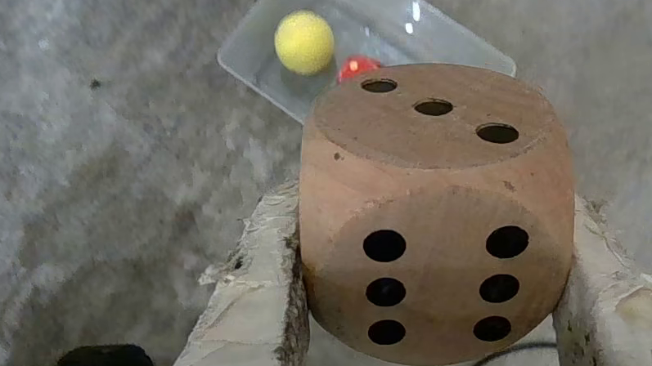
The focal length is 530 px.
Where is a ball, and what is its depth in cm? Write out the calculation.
Location: (302, 33)
Edge pixels: (304, 11), (304, 74)
Apparent size = 74 - 11 = 63 px
Actual size ~ 6.7 cm
Depth = focal length * actual size / apparent size = 530 * 6.7 / 63 = 56.4 cm
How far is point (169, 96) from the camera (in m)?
0.627
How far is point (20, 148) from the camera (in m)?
0.636
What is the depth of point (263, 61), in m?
0.622
